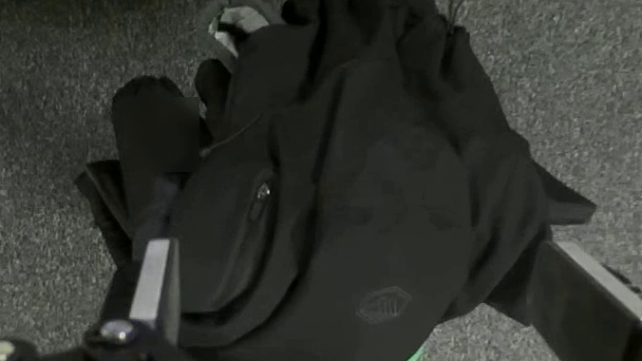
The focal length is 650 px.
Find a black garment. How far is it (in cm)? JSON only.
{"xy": [357, 223], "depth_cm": 55.8}
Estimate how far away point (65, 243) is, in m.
1.419
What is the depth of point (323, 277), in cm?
58.2
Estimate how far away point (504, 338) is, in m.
1.749
